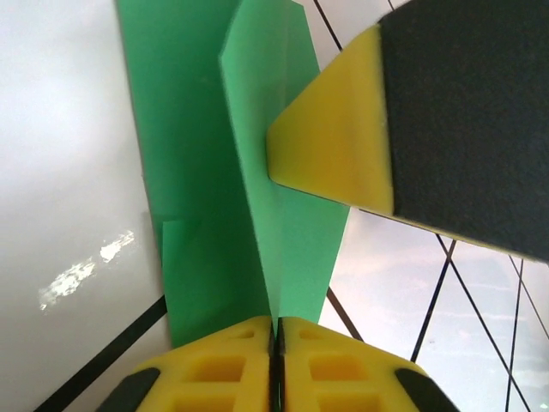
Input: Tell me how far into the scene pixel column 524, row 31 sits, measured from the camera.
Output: roughly 45 mm
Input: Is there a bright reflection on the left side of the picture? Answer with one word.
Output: Yes
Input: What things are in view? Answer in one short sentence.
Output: There is a folded green sheet, yellow gripper fingers, a yellow and black object, and a white surface with dark lines.
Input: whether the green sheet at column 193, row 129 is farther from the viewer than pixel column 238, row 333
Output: yes
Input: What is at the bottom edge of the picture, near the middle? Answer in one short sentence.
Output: It is a pair of yellow gripper fingers with dark parts.
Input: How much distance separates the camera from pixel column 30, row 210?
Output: roughly 73 mm
